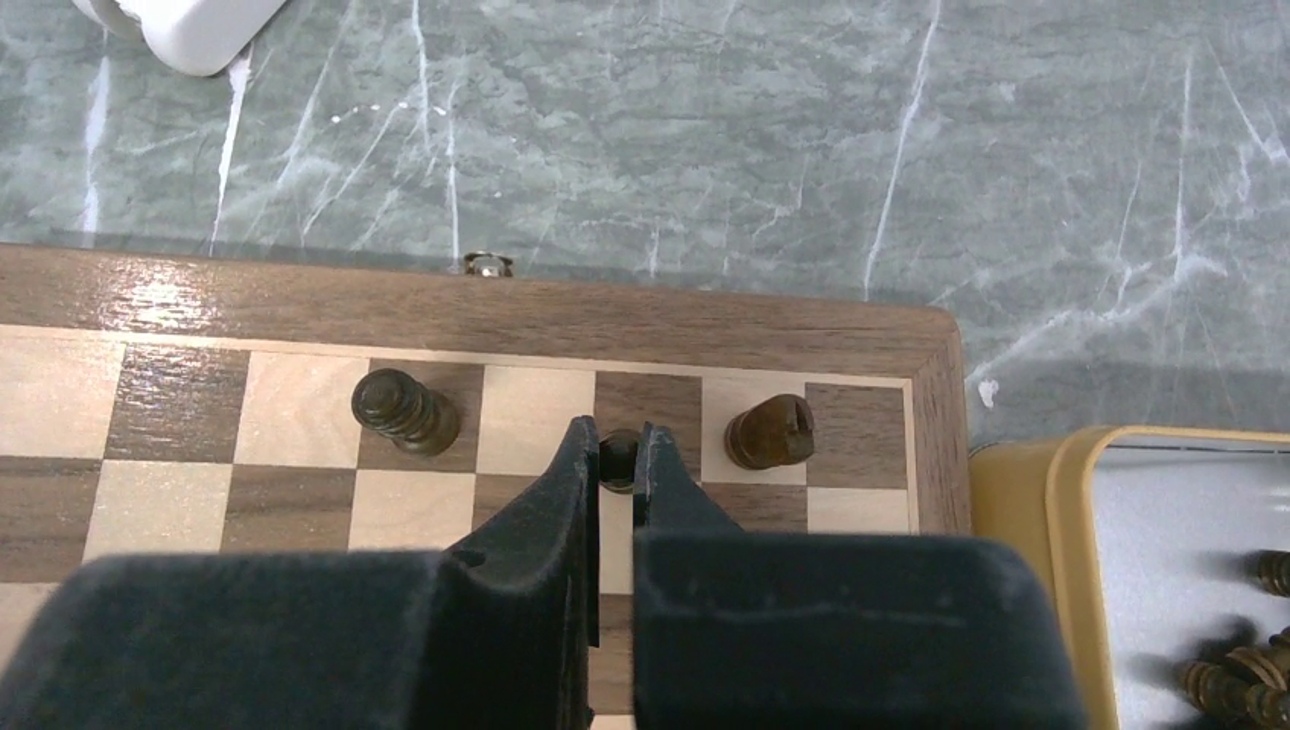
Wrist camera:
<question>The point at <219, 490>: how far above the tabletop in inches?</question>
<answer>1.0</answer>
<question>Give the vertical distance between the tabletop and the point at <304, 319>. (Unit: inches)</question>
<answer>1.0</answer>
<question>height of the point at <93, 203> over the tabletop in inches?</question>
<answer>0.0</answer>
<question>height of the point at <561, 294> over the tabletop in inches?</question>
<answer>1.0</answer>
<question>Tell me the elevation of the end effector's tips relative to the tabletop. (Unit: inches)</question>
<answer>2.3</answer>
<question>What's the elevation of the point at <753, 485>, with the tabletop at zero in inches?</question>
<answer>1.0</answer>
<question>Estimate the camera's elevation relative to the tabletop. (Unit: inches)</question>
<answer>8.2</answer>
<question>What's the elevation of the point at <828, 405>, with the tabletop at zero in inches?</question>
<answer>1.0</answer>
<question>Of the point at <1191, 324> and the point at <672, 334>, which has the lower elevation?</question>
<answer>point at <1191, 324></answer>
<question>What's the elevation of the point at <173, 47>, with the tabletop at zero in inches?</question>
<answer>0.8</answer>
